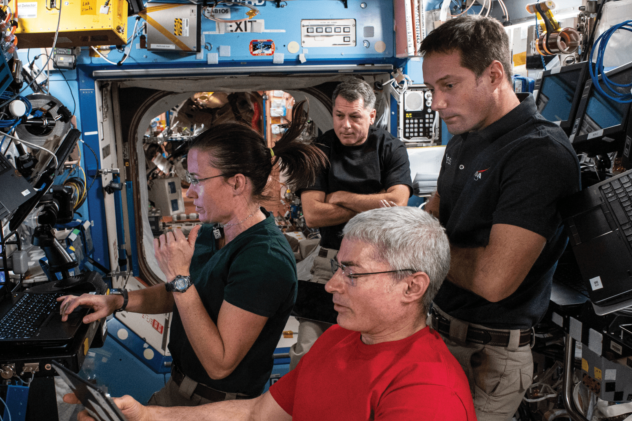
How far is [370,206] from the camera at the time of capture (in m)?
2.96

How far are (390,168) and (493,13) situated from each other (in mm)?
1718

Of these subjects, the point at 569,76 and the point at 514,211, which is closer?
the point at 514,211

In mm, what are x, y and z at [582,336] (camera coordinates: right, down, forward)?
(938, 447, 1902)

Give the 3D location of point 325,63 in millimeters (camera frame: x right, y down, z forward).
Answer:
(71, -1094, 4026)

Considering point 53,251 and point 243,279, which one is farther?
point 53,251

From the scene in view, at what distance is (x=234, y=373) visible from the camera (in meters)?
1.78

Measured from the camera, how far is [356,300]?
1.43m

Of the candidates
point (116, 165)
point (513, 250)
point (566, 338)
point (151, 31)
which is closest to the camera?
point (513, 250)

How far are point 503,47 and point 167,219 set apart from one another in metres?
5.52

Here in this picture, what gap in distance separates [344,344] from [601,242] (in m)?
0.89

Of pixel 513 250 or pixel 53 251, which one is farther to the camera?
pixel 53 251

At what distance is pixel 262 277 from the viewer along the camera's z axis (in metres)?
1.67

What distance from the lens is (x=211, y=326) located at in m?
1.67

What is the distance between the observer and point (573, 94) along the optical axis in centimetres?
280

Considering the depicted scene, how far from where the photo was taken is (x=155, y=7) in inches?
145

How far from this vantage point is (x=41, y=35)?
3.02 metres

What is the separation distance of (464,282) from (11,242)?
1.93 meters

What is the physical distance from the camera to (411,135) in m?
4.24

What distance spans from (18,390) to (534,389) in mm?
2507

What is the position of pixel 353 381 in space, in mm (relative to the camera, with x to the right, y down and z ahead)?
(98, 445, 1378)

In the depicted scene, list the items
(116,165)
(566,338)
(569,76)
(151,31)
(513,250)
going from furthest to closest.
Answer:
(116,165) → (151,31) → (569,76) → (566,338) → (513,250)

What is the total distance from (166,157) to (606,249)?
6012 millimetres
